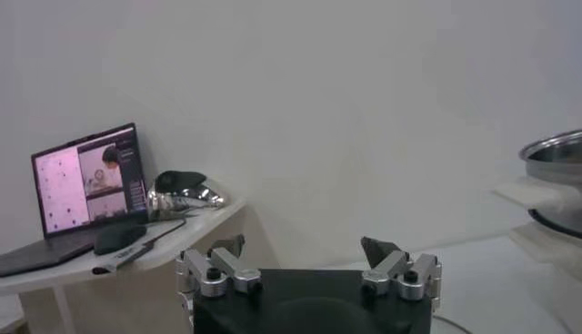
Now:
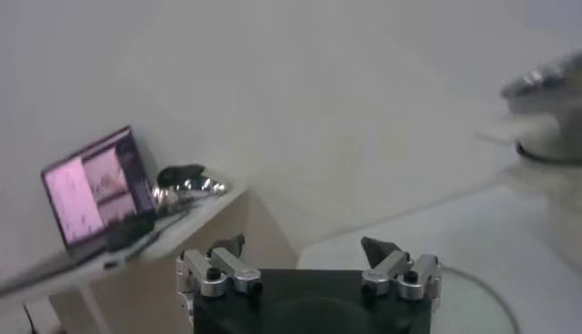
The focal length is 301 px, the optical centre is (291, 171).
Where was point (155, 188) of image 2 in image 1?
[152, 190]
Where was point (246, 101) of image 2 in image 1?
[257, 117]
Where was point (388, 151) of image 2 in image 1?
[392, 187]
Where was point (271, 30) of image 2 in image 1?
[293, 52]
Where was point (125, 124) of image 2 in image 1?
[128, 122]
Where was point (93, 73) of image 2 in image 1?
[105, 65]
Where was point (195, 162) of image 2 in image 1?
[195, 170]
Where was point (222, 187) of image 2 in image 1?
[220, 200]
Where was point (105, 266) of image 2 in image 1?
[94, 270]
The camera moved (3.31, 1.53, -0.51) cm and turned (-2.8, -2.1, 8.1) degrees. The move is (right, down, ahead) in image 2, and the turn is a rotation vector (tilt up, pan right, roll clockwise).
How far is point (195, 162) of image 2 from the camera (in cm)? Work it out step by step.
Match in image 1: (195, 170)
Lens distortion: small
With the camera's turn undone = (195, 170) rotated by (2.8, 2.1, -8.1) degrees = (207, 168)
Shift in x = 207 − 195 = 12 px
Pixels from centre = 207 − 291 = -84 px
Depth = (focal length × move right − pixels from centre × move ahead) / shift = (301 × 3.31 − (-84) × (-0.51)) / 12 = (996.31 − 42.84) / 12 = 953.47 / 12 = 79.5 cm
